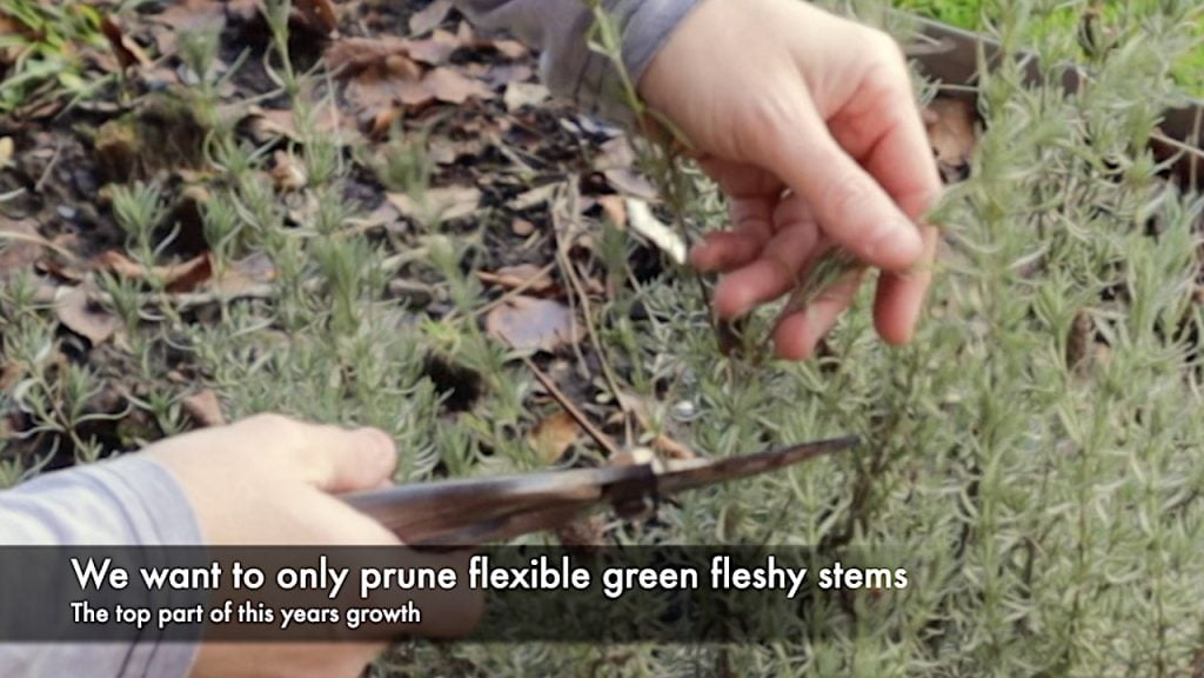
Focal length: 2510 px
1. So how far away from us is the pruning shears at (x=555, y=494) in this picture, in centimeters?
83.5 cm, roughly.
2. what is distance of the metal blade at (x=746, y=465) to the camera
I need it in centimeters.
Roughly 86.4 cm from the viewpoint.
